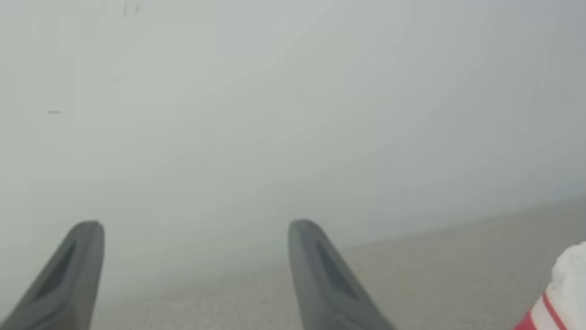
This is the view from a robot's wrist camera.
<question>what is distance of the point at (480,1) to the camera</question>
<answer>approximately 23.9 inches</answer>
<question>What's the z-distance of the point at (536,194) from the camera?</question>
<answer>approximately 28.7 inches</answer>
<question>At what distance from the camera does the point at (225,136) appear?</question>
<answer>approximately 21.8 inches</answer>
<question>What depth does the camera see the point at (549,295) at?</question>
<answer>approximately 12.9 inches</answer>
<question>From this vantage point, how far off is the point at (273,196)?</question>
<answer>approximately 23.5 inches</answer>
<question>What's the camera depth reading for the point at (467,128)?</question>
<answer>approximately 25.8 inches</answer>
